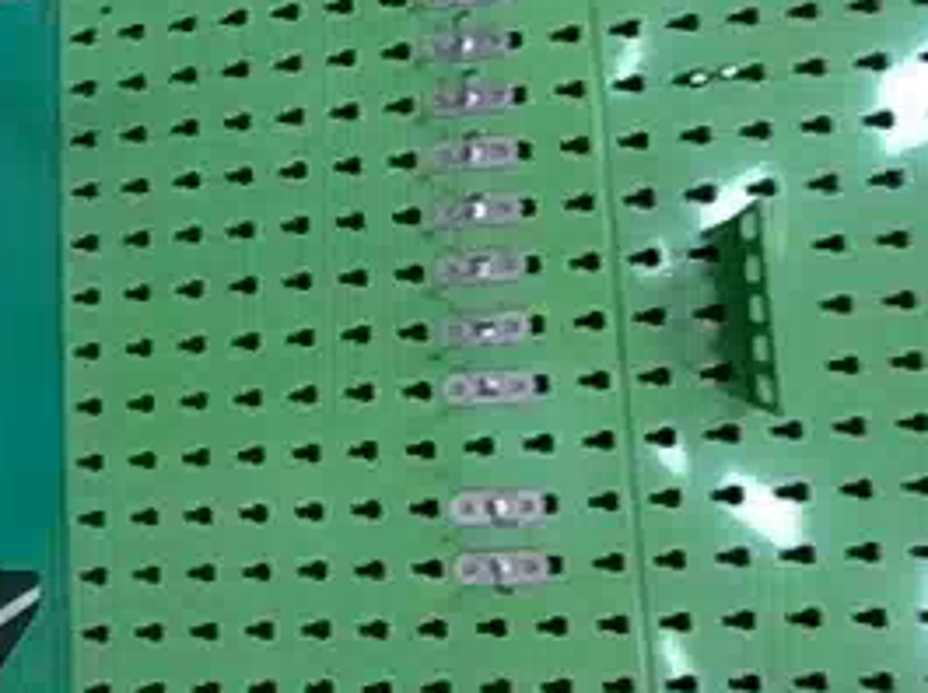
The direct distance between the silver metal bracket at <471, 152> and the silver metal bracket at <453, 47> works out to 10 centimeters.
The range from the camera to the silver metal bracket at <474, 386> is 64 centimeters.
